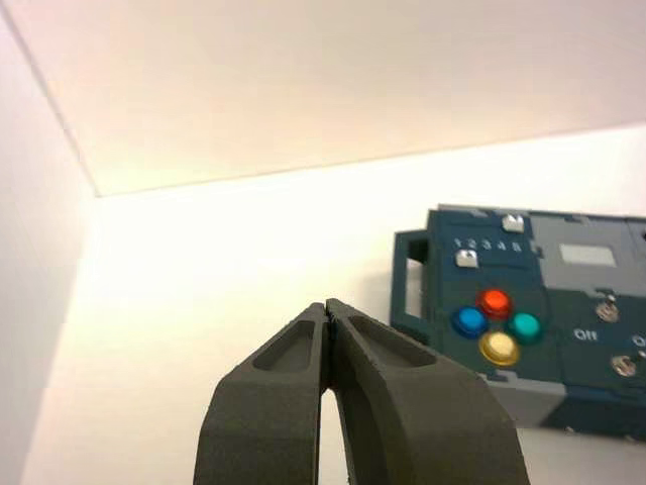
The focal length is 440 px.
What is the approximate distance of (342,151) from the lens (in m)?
0.692

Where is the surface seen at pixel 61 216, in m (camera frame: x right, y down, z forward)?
(-0.347, -0.034, 0.557)

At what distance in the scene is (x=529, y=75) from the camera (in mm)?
650

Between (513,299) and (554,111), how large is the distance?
0.419 metres

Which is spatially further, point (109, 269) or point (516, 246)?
point (109, 269)

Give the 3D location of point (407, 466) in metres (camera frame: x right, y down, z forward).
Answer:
(0.013, 0.036, 0.070)

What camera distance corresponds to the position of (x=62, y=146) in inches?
22.95

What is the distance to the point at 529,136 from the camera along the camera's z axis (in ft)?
2.390

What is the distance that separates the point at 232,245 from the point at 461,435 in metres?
0.544

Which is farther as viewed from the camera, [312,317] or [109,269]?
[109,269]

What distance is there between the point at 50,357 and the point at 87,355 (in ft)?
0.151

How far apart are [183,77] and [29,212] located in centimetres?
25.6

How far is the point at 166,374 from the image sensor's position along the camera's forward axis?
18.51 inches

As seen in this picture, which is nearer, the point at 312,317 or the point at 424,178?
the point at 312,317

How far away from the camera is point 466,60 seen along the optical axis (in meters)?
0.617

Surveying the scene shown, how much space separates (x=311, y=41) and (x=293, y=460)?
579 millimetres

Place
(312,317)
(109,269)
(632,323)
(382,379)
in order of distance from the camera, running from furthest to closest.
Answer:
(109,269), (632,323), (312,317), (382,379)

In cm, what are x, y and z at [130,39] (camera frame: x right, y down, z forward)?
(-23.9, -25.2, 52.7)

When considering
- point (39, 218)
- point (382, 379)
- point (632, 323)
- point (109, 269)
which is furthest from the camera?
point (109, 269)

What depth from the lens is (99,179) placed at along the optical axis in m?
0.657

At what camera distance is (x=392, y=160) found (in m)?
0.705

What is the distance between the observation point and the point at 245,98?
60.5 cm

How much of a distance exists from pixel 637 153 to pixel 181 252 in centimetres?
70.1
